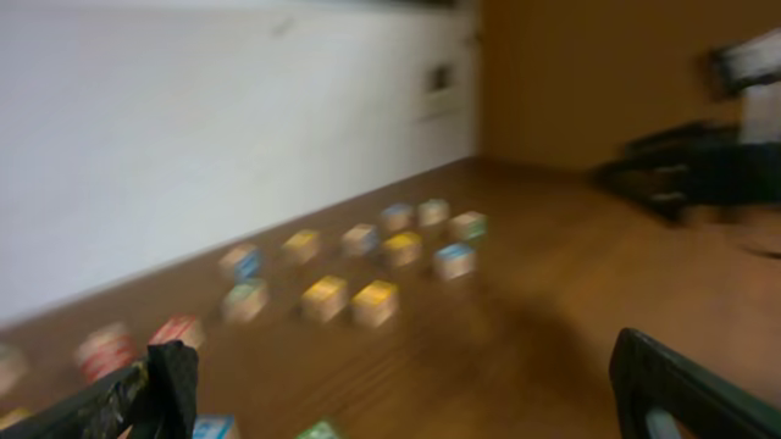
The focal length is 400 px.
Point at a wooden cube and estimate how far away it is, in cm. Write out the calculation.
Location: (326, 294)
Endpoints: (324, 277), (324, 321)
Size in pixels = 321 - 277 = 44 px
Physical size ≈ 5.1 cm
Distance = focal length · physical size / size in pixels = 400 · 5.1 / 44 = 46.4 cm
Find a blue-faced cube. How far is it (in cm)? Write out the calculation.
Location: (239, 262)
Endpoints: (221, 269), (260, 256)
Size in pixels = √((260 - 221)² + (269 - 256)²) = 41 px
Physical size ≈ 5.6 cm
Distance = focal length · physical size / size in pixels = 400 · 5.6 / 41 = 54.6 cm
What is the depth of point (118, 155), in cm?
53.1
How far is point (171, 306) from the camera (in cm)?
49.8
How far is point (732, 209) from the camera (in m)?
0.29
